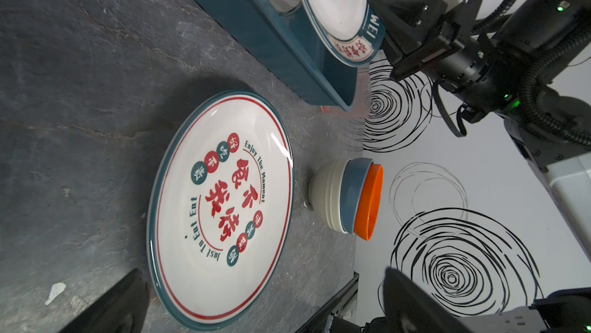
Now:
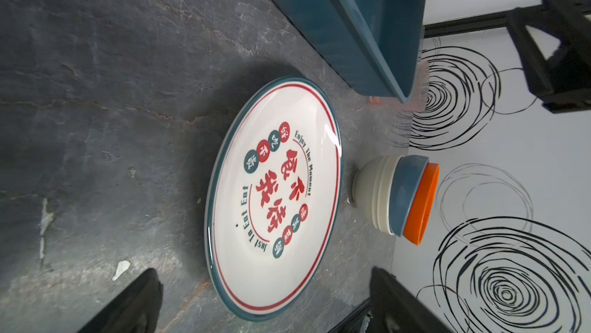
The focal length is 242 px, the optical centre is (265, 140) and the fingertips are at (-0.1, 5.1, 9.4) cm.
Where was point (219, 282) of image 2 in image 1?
[166, 295]
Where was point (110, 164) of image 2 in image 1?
[39, 184]
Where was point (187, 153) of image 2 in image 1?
[129, 168]
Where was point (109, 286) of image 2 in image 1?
[42, 311]
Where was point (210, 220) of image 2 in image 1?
[152, 234]
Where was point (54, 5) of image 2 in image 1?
out of view
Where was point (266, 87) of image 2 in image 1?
[209, 101]
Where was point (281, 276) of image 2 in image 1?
[237, 283]
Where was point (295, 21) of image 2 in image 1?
[239, 38]
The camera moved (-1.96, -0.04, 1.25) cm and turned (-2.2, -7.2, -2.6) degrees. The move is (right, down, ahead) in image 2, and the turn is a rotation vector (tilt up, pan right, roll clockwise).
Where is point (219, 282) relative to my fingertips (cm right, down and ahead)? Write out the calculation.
In image 1: (166, 295)
Lens distortion: small
Without the rotation = (166, 295) rotated by (2.2, 7.2, 2.6) degrees = (196, 272)
Parallax in x = 196 − 219 = -23 px
Pixels from centre = 196 − 265 = -69 px
Depth = (focal length × move right − pixels from centre × move ahead) / parallax = (242 × (-1.96) − (-69) × 1.25) / (-23) = (-474.32 − (-86.25)) / (-23) = -388.07 / (-23) = 16.9 cm
Right of the camera ≈ -3.3 cm
Down from the camera ≈ 9.2 cm
From the fingertips = (right, down, depth) − fingertips = (-3.3, 9.2, 16.9) − (-0.1, 5.1, 9.4) = (-3.2, 4.1, 7.5) cm
Would closing now pinch that exact spot? no
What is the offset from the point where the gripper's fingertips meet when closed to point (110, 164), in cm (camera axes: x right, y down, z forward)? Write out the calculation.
In image 1: (39, 184)
Lens distortion: small
Without the rotation = (39, 184) rotated by (2.2, 7.2, 2.6) degrees = (90, 162)
Parallax in x = 90 − 110 = -20 px
Pixels from centre = 90 − 265 = -175 px
Depth = (focal length × move right − pixels from centre × move ahead) / parallax = (242 × (-1.96) − (-175) × 1.25) / (-20) = (-474.32 − (-218.75)) / (-20) = -255.57 / (-20) = 12.8 cm
Right of the camera = (x − centre x) × depth / focal length = (110 − 265) × 12.8 / 242 = -8.2 cm
Down from the camera = (y − centre y) × depth / focal length = (164 − 140) × 12.8 / 242 = 1.3 cm
From the fingertips = (right, down, depth) − fingertips = (-8.2, 1.3, 12.8) − (-0.1, 5.1, 9.4) = (-8.1, -3.8, 3.4) cm
Would closing now pinch that exact spot? no
